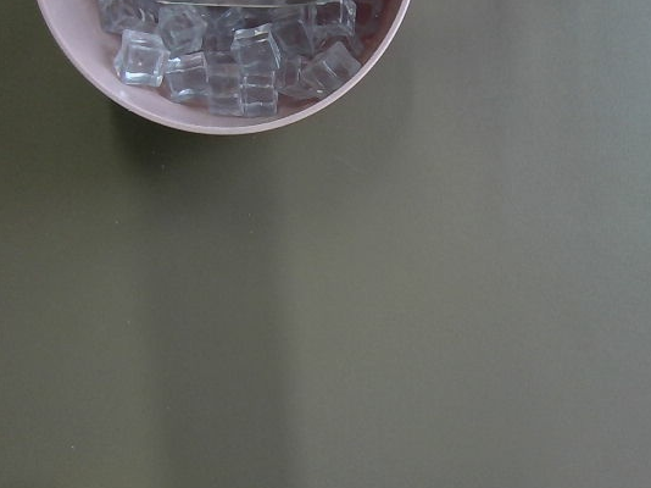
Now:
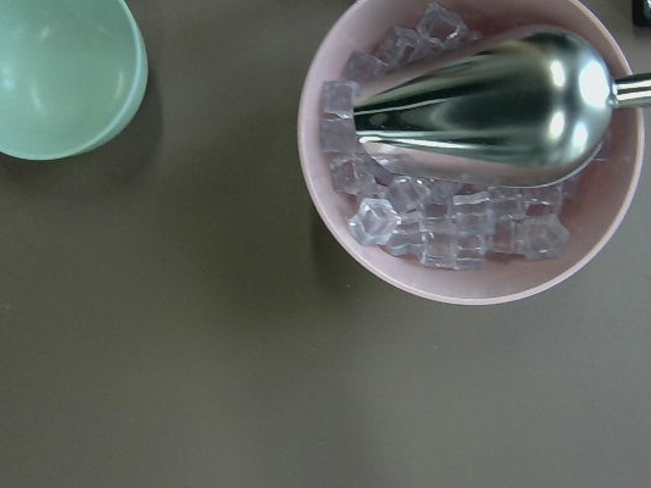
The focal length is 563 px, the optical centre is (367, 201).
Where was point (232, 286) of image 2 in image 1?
[27, 159]
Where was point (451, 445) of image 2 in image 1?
[275, 318]
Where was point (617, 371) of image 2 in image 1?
[449, 231]
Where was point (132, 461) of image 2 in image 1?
out of view
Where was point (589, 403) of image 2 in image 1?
[420, 266]
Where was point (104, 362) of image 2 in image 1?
out of view
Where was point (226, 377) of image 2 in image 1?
[27, 258]
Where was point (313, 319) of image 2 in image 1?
[119, 190]
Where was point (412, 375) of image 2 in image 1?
[229, 245]
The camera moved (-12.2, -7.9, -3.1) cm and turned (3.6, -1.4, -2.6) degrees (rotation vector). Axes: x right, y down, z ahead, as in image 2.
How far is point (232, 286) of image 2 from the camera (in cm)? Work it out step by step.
In image 1: (27, 159)
Lens distortion: small
With the camera's turn undone = (27, 159) rotated by (-3.6, 1.4, 2.6) degrees = (48, 180)
Disparity in x = 48 − 232 = -184 px
Pixels from centre = 48 − 367 = -319 px
Depth = (focal length × move right − pixels from centre × move ahead) / disparity = (563 × (-12.2) − (-319) × (-3.1)) / (-184) = (-6868.6 − 988.9) / (-184) = -7857.5 / (-184) = 42.7 cm
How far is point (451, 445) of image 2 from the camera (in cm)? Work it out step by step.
In image 1: (275, 318)
Lens distortion: small
With the camera's turn undone = (275, 318) rotated by (-3.6, 1.4, 2.6) degrees = (282, 351)
Disparity in x = 282 − 451 = -169 px
Pixels from centre = 282 − 367 = -85 px
Depth = (focal length × move right − pixels from centre × move ahead) / disparity = (563 × (-12.2) − (-85) × (-3.1)) / (-169) = (-6868.6 − 263.5) / (-169) = -7132.1 / (-169) = 42.2 cm
